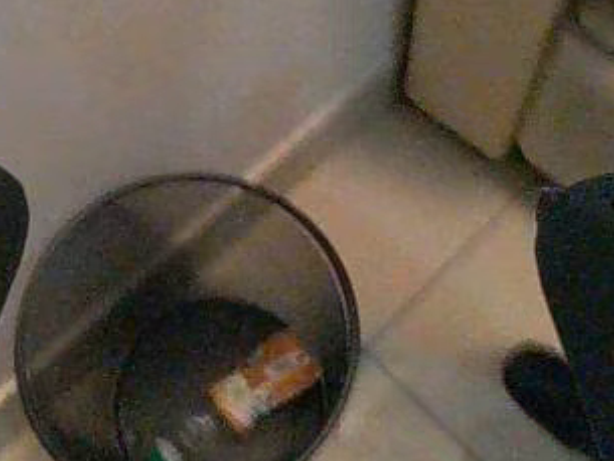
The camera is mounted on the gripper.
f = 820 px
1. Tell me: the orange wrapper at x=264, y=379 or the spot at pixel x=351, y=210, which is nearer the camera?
The orange wrapper at x=264, y=379
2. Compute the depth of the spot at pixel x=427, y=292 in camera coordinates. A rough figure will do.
91cm
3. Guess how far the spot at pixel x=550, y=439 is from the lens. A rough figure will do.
86cm
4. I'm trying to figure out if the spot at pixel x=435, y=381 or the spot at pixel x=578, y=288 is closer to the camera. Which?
The spot at pixel x=578, y=288
